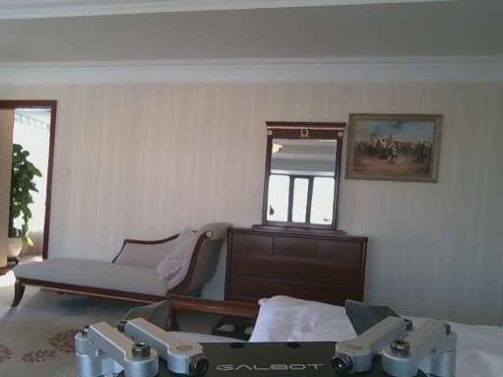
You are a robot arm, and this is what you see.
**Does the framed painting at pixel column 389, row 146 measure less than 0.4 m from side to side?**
no

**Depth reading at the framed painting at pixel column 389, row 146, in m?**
3.53 m

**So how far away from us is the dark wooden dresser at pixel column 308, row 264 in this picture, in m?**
3.22 m

